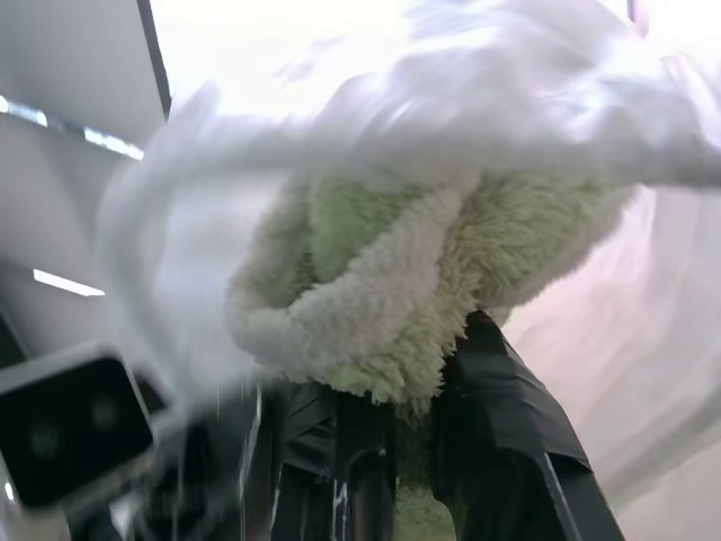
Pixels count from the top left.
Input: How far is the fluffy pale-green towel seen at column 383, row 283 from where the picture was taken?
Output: 0.058 metres.
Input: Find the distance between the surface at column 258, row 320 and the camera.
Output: 0.066 metres.
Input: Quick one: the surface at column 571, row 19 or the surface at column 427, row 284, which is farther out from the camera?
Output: The surface at column 571, row 19.
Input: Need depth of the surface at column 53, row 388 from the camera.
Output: 0.130 metres.
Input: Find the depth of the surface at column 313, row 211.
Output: 0.067 metres.
